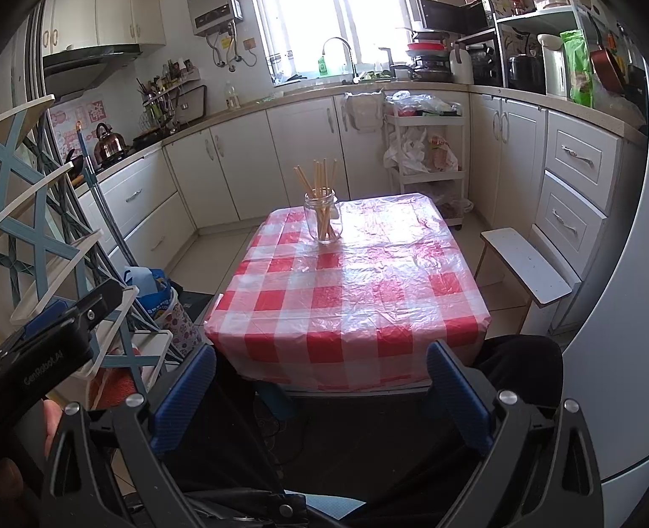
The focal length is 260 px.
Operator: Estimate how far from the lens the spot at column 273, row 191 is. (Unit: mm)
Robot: Around 1532 mm.
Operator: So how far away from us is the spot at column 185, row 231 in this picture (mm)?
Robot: Approximately 1614 mm.
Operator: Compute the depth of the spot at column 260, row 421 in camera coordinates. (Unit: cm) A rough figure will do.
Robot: It's roughly 69 cm from the lens.
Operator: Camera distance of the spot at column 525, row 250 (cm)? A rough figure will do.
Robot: That's 70 cm.
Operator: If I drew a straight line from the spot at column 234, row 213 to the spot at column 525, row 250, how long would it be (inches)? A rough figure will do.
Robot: They're about 64 in apart.
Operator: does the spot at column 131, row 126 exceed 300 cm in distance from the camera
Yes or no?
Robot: no
